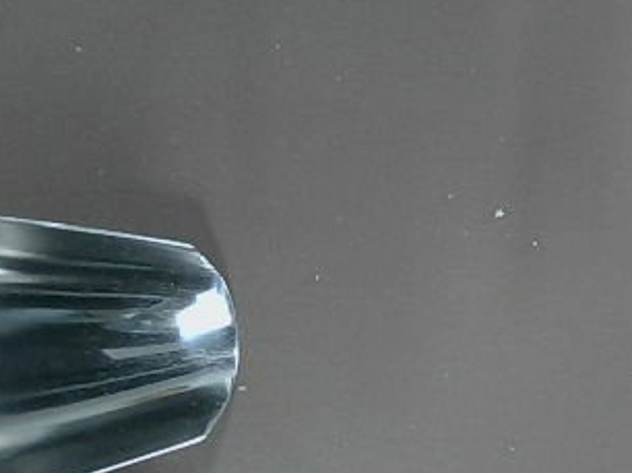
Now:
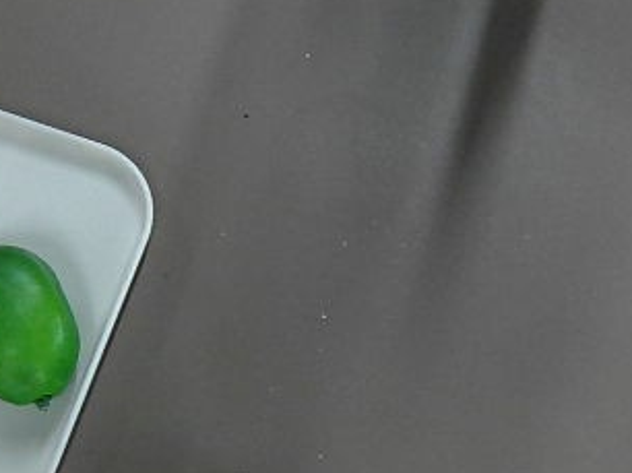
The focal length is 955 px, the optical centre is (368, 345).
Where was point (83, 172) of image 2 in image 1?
out of view
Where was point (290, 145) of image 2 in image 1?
out of view
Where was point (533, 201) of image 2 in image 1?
out of view
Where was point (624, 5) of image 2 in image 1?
out of view
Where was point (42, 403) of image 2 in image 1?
out of view
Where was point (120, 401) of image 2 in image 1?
out of view
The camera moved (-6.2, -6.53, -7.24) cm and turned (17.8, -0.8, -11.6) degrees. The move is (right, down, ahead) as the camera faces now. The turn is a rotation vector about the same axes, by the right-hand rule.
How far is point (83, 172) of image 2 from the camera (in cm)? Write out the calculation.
Match in image 1: out of view, so can't triangulate
Depth ≈ 44.7 cm
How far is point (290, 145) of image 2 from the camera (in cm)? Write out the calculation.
Match in image 1: out of view, so can't triangulate
Depth ≈ 45.9 cm
